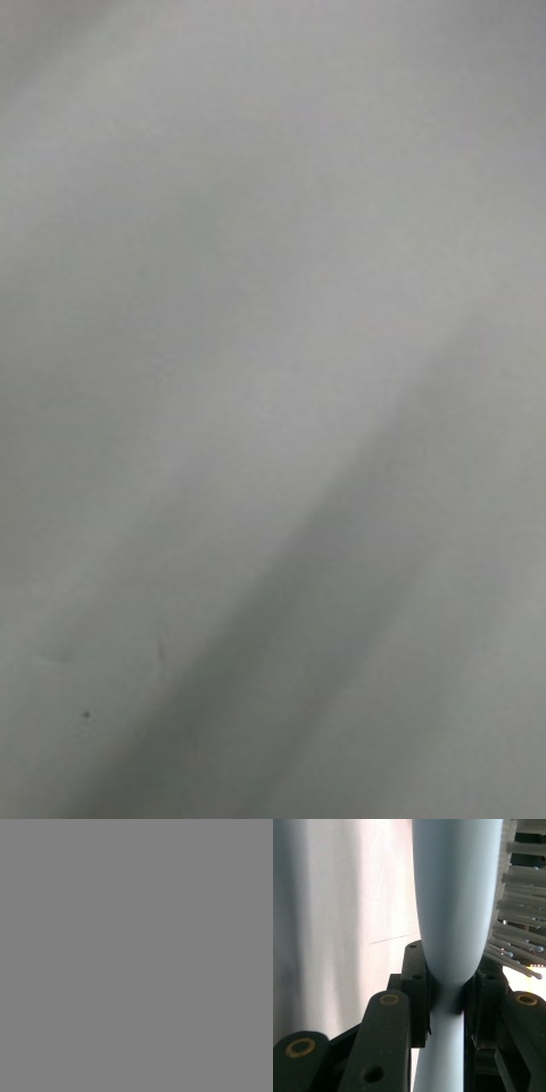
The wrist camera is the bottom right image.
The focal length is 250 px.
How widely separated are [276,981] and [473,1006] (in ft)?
0.223

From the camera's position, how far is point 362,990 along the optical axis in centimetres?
14.9

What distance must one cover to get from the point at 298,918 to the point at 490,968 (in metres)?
0.074

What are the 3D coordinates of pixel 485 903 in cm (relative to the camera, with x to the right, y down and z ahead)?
(2.1, -1.4, 6.6)

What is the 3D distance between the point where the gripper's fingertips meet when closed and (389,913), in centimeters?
8.9

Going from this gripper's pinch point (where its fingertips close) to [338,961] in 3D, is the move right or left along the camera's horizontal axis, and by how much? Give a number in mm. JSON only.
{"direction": "left", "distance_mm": 49}

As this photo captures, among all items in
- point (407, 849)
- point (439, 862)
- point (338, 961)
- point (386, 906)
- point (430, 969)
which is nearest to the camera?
point (439, 862)

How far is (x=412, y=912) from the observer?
0.246 m

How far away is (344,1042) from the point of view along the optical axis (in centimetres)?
6.6

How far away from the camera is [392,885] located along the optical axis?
0.188 m

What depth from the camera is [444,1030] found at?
90 millimetres

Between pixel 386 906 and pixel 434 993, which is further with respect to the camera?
pixel 386 906

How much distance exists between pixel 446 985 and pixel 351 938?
0.070 metres

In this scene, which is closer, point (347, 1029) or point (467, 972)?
point (467, 972)

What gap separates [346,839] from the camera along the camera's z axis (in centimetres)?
12.4

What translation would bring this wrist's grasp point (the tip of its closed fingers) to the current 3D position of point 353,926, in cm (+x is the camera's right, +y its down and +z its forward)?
(-4.5, -1.9, 2.5)

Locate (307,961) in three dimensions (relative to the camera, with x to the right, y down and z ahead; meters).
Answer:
(-0.041, 0.003, 0.102)

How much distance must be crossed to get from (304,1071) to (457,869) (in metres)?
0.057

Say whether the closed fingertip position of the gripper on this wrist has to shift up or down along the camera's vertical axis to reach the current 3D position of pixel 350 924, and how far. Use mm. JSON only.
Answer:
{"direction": "up", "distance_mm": 20}

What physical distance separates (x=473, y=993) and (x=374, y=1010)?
0.034 meters

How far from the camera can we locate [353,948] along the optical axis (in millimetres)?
136

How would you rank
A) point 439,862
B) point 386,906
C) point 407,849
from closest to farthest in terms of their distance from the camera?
point 439,862, point 386,906, point 407,849

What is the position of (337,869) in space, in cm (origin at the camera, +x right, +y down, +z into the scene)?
(-3.4, -4.1, 11.8)

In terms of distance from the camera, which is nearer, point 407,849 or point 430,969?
point 430,969

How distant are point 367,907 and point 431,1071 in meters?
0.099

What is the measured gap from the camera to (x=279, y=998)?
0.088 m

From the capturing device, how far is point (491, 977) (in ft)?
0.255
